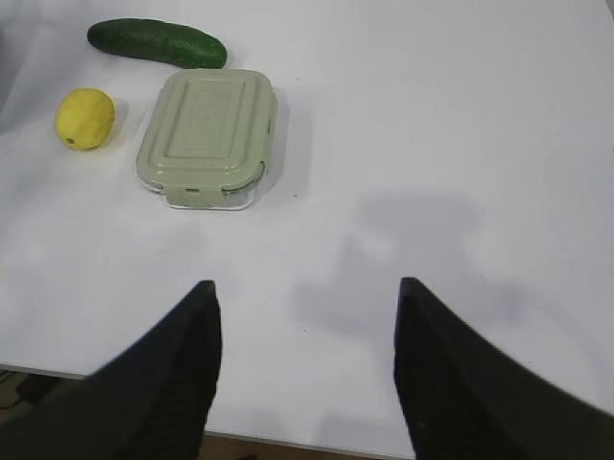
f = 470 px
**For this image, determine the depth of the spot at (247, 386). Give it in centimetres. No need to be exact. Tell me briefly.**
The estimated depth of the spot at (247, 386) from the camera is 33 centimeters.

**For this image, determine the depth of the spot at (5, 304). Give it in centimetres. No need to be exact. Tell me briefly.**
The estimated depth of the spot at (5, 304) from the camera is 37 centimeters.

**For this image, determine the depth of the spot at (241, 356). Give it in centimetres. No need to be exact. Tell me briefly.**
The estimated depth of the spot at (241, 356) from the camera is 34 centimeters.

